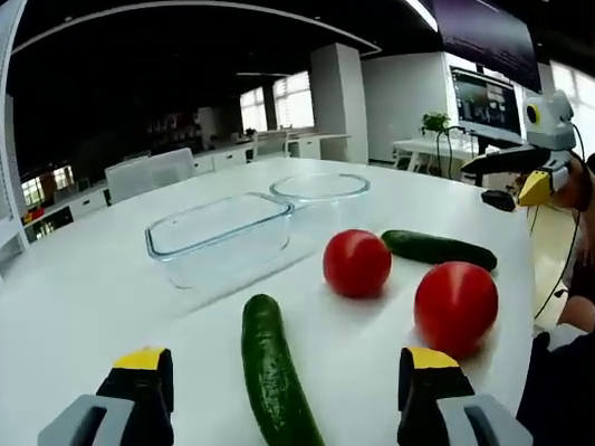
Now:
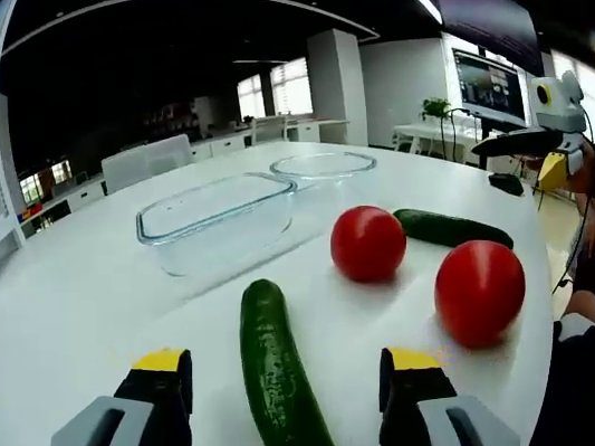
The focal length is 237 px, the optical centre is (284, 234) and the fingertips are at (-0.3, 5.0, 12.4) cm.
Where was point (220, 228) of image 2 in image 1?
[224, 246]
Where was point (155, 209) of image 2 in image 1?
[162, 225]
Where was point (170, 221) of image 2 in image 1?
[177, 238]
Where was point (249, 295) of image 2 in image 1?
[250, 308]
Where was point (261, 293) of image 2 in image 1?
[260, 306]
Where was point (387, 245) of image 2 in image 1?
[374, 265]
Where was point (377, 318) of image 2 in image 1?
[363, 329]
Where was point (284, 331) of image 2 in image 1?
[280, 338]
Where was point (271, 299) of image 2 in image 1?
[269, 311]
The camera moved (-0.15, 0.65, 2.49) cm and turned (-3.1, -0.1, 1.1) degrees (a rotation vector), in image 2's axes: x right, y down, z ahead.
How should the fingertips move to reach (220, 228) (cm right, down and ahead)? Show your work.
Match in image 1: (224, 246)
Lens distortion: small
Without the rotation = (224, 246) rotated by (3.1, 0.1, -1.1) degrees = (225, 234)
Shift in y = 234 - 228 = 6 px, too small to triangulate
Depth ~ 24.1 cm
Right of the camera ~ -6.7 cm
Down from the camera ~ -0.6 cm
Offset = (right, down, depth) - fingertips = (-6.7, -0.6, 24.1) - (-0.3, 5.0, 12.4) = (-6.4, -5.6, 11.7) cm
Between the fingers? no
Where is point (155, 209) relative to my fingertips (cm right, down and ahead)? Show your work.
Match in image 1: (162, 225)
Lens distortion: too large to triangulate
Depth ~ 29.1 cm
Right of the camera ~ -17.7 cm
Down from the camera ~ -3.5 cm
Offset = (right, down, depth) - fingertips = (-17.7, -3.5, 29.1) - (-0.3, 5.0, 12.4) = (-17.4, -8.5, 16.7) cm
Between the fingers? no
